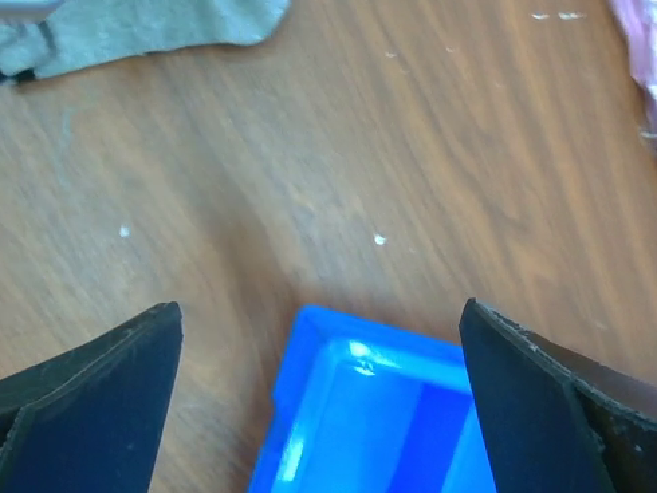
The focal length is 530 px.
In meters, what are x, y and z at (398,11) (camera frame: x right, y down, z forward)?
(0.040, -0.132, 0.296)

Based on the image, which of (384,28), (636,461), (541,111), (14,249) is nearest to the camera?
(636,461)

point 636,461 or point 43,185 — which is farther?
point 43,185

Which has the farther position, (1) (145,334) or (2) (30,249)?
(2) (30,249)

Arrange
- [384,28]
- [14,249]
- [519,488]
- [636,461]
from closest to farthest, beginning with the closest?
[636,461], [519,488], [14,249], [384,28]

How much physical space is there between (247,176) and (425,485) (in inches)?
7.52

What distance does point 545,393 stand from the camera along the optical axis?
0.303 feet

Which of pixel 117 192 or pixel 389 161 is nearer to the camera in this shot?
pixel 117 192

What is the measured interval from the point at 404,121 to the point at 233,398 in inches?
7.28

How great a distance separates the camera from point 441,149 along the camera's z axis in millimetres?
310

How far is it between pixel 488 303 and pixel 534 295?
3.2 centimetres

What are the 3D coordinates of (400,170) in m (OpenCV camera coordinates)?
(0.041, -0.044, 0.305)

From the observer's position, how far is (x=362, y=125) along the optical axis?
0.297 meters

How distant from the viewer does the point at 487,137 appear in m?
0.315

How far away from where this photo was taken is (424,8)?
0.299 m

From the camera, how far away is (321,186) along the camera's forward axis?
29.6cm

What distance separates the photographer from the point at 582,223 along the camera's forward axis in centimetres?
33.6

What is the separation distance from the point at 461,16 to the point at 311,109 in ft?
0.344

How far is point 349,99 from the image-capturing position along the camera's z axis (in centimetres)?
29.4

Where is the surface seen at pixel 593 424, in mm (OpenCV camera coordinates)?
(38, 26, 76)

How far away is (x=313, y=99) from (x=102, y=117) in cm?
11.0

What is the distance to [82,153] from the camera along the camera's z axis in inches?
10.49

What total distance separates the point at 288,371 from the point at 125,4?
205 millimetres
